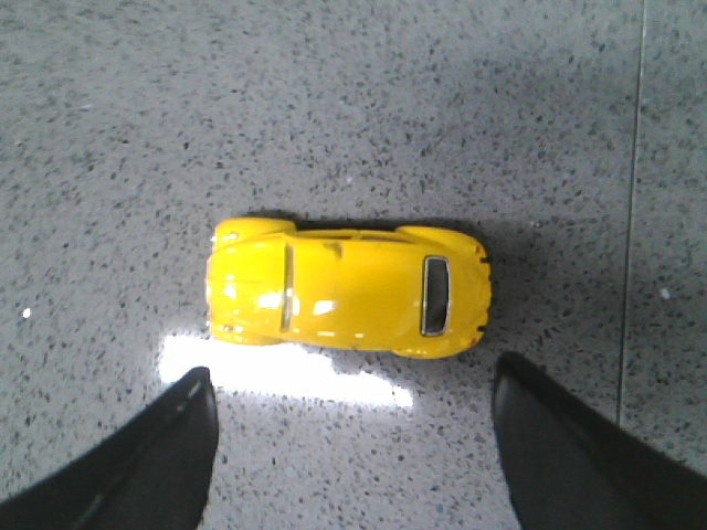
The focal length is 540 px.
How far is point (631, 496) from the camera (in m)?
0.065
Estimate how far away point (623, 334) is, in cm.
20.2
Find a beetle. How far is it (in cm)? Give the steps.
Pixel: (348, 301)
Opposite edges: (207, 276), (490, 297)
Apparent size = √((490 − 207)² + (297 − 276)²) = 284 px
True size ≈ 10.1 cm
Distance = focal length × true size / apparent size = 540 × 10.1 / 284 = 19.2 cm
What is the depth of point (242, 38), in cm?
22.2
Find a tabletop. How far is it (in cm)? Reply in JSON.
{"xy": [632, 221], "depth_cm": 20.2}
